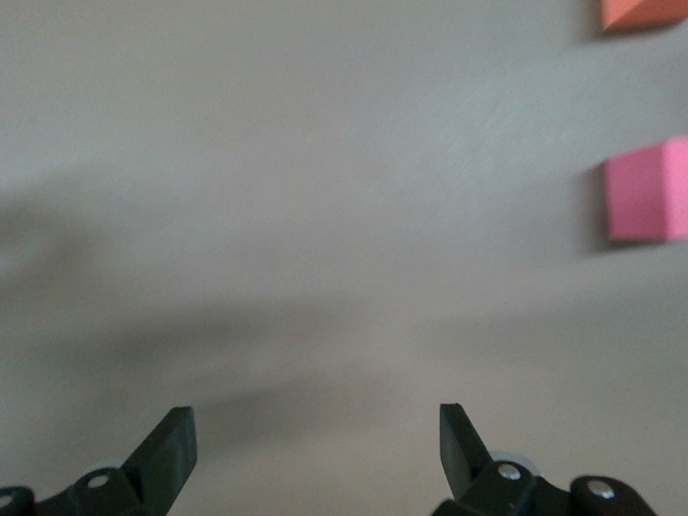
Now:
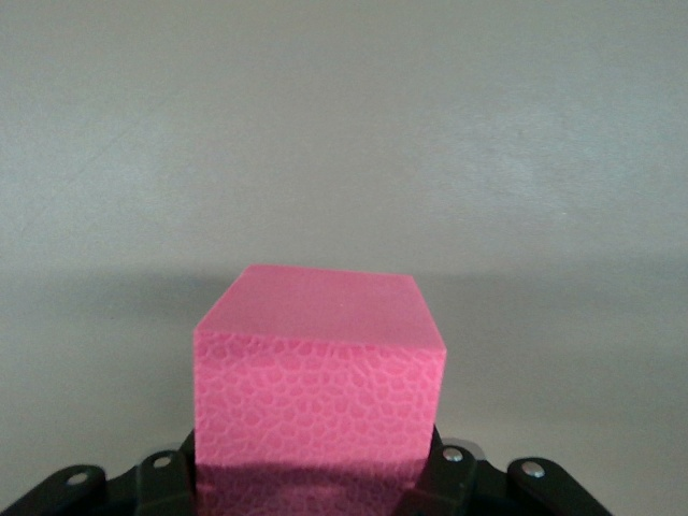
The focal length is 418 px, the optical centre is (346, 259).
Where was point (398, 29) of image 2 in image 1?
[221, 83]
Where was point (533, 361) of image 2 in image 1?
[384, 320]
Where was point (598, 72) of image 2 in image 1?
[380, 85]
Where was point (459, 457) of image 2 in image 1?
on the gripper
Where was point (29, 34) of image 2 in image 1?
out of view
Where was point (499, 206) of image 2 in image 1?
[328, 203]
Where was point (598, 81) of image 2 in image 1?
[382, 92]
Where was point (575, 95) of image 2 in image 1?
[367, 106]
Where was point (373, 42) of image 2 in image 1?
[204, 96]
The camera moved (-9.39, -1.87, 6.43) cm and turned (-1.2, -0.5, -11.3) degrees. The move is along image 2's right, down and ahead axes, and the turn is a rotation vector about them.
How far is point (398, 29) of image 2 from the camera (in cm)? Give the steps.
In image 1: (221, 83)
Lens distortion: small
With the camera's turn undone = (221, 83) rotated by (1.2, 0.5, 11.3) degrees = (262, 52)
Disparity in x = 262 - 398 = -136 px
Pixels from centre = 262 - 346 = -84 px
Depth = (focal length * move right - pixels from centre * move ahead) / disparity = (418 * (-9.39) - (-84) * 6.43) / (-136) = (-3925.02 - (-540.12)) / (-136) = -3384.9 / (-136) = 24.9 cm
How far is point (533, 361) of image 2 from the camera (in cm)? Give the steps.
In image 1: (384, 320)
Lens distortion: small
With the camera's turn undone = (384, 320) rotated by (1.2, 0.5, 11.3) degrees = (376, 318)
Disparity in x = 376 - 533 = -157 px
Pixels from centre = 376 - 346 = 30 px
Depth = (focal length * move right - pixels from centre * move ahead) / disparity = (418 * (-9.39) - 30 * 6.43) / (-157) = (-3925.02 - 192.9) / (-157) = -4117.92 / (-157) = 26.2 cm
